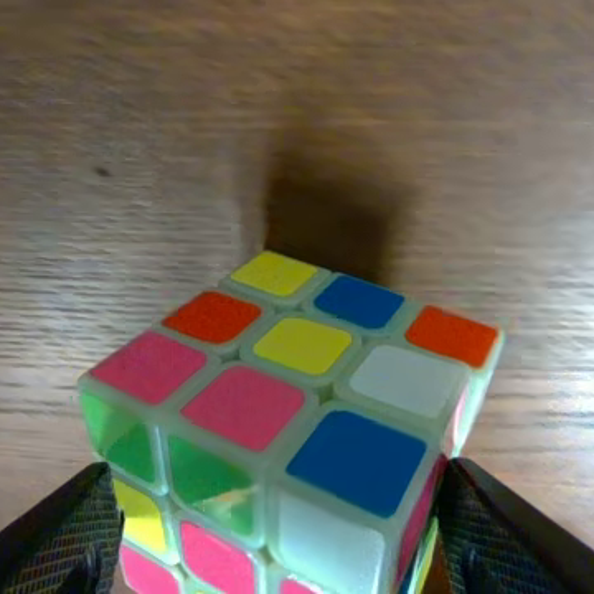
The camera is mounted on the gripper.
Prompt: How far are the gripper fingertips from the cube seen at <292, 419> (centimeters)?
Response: 2.2 cm.

